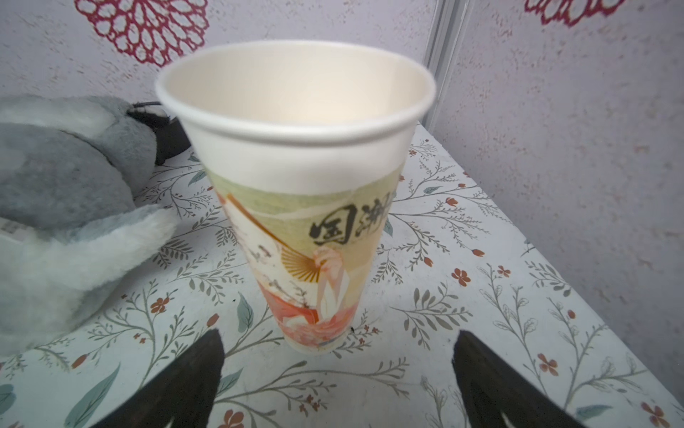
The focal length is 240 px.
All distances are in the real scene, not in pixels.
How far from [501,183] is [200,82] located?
0.380 meters

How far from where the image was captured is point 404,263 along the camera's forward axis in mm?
240

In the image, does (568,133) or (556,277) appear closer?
(556,277)

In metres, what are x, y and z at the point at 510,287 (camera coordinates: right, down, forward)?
(0.161, 0.068, 0.224)

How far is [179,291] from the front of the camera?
207mm

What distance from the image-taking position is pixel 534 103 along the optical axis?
284mm

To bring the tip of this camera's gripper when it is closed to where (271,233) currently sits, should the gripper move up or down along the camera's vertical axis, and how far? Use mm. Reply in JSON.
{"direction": "up", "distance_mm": 44}

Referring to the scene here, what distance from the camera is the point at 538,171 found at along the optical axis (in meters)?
0.287

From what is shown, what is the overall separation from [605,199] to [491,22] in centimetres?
25.6

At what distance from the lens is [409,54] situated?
44.3cm

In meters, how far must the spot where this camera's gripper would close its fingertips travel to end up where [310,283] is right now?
0.026

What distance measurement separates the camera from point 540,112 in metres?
0.278

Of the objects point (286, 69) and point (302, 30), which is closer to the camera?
point (286, 69)

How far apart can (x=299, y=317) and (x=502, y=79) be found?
1.240 feet

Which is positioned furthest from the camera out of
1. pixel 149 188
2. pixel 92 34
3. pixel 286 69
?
pixel 92 34

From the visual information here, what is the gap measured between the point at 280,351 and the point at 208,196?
7.61 inches

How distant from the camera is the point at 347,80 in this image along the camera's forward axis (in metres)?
0.116

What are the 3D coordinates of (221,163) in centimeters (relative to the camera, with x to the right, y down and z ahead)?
(-3.1, -1.1, 6.2)

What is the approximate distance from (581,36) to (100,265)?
17.22 inches

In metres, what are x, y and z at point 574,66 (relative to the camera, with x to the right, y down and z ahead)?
(0.239, -0.136, 0.242)

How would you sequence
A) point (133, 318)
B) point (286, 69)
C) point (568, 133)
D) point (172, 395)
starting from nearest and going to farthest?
point (172, 395) < point (286, 69) < point (133, 318) < point (568, 133)

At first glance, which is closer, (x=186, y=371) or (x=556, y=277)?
(x=186, y=371)

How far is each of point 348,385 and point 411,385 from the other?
0.147 ft

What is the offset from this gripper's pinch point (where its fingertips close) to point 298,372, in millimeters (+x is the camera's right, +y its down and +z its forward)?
(-31, 59, 78)

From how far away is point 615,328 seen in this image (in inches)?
9.07

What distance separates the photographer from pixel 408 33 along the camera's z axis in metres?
0.423

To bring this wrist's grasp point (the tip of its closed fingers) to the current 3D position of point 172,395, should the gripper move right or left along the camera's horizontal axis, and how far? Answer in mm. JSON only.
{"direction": "left", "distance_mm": 48}
